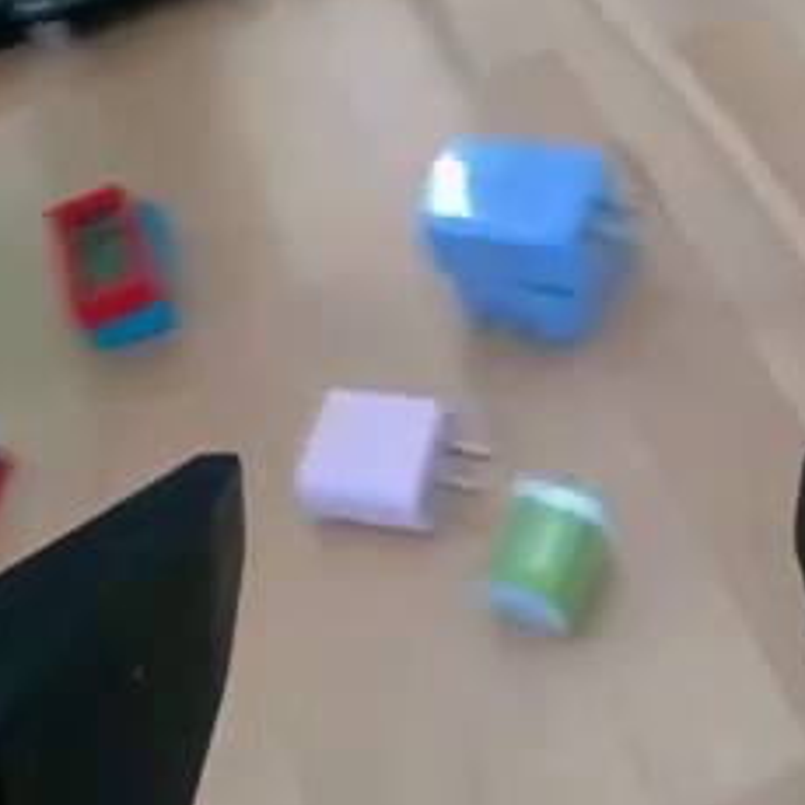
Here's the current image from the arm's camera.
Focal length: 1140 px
measured depth of the pink block: 0.371 metres
grip width for the pink block: 0.044 metres
